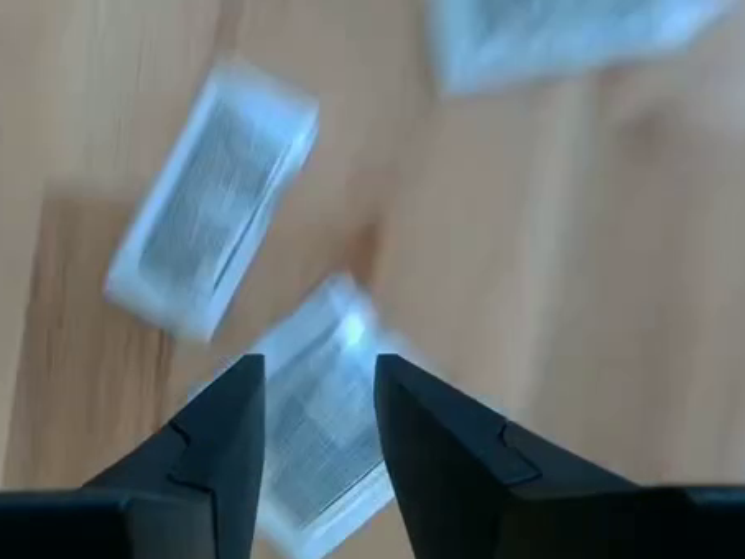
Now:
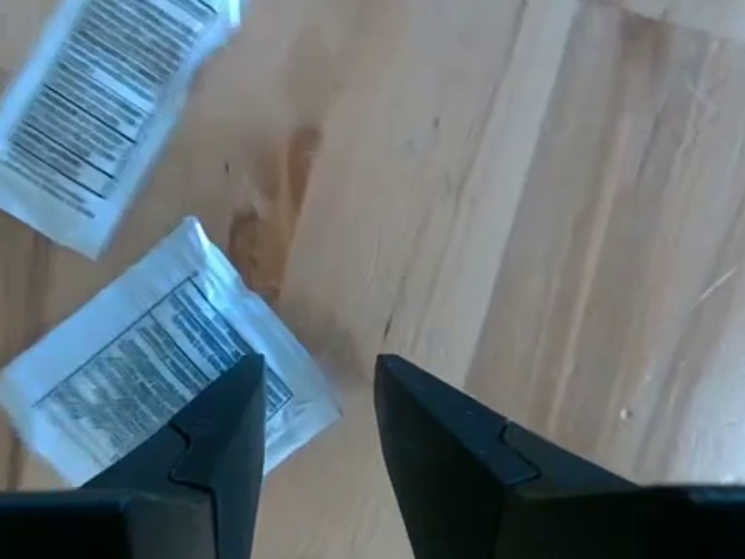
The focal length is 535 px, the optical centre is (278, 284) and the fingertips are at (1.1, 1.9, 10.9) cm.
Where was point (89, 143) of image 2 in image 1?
[202, 248]
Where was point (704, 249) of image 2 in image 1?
[729, 301]
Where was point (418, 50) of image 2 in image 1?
[458, 152]
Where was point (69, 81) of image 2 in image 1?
[187, 199]
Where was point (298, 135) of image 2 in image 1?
[364, 227]
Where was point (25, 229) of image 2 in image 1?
[153, 330]
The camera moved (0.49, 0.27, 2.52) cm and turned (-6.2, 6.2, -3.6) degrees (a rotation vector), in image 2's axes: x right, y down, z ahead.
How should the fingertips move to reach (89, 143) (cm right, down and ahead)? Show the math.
In image 1: (202, 248)
Lens distortion: small
Corrected for the turn = (202, 248) rotated by (6.2, -6.2, 3.6) degrees = (145, 181)
Shift in x = 145 - 89 = 56 px
Pixels from centre = 145 - 278 = -133 px
Depth = (focal length * move right - pixels from centre * move ahead) / shift = (535 * 0.49 - (-133) * 2.52) / 56 = (262.15 - (-335.16)) / 56 = 597.31 / 56 = 10.7 cm
Right of the camera = (x - centre x) * depth / focal length = (89 - 278) * 10.7 / 535 = -3.8 cm
Down from the camera = (y - centre y) * depth / focal length = (143 - 284) * 10.7 / 535 = -2.8 cm
Offset = (right, down, depth) - fingertips = (-3.8, -2.8, 10.7) - (1.1, 1.9, 10.9) = (-4.9, -4.7, -0.2) cm
Between the fingers? no
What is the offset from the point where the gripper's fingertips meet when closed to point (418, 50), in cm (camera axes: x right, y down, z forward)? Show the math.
In image 1: (458, 152)
Lens distortion: small
Corrected for the turn = (458, 152) rotated by (6.2, -6.2, 3.6) degrees = (410, 104)
Shift in y = 104 - 50 = 54 px
Pixels from centre = 104 - 284 = -180 px
Depth = (focal length * move down - pixels from centre * move ahead) / shift = (535 * 0.27 - (-180) * 2.52) / 54 = (144.45 - (-453.6)) / 54 = 598.05 / 54 = 11.1 cm
Right of the camera = (x - centre x) * depth / focal length = (418 - 278) * 11.1 / 535 = 2.9 cm
Down from the camera = (y - centre y) * depth / focal length = (50 - 284) * 11.1 / 535 = -4.9 cm
Offset = (right, down, depth) - fingertips = (2.9, -4.9, 11.1) - (1.1, 1.9, 10.9) = (1.8, -6.8, 0.2) cm
Between the fingers? no
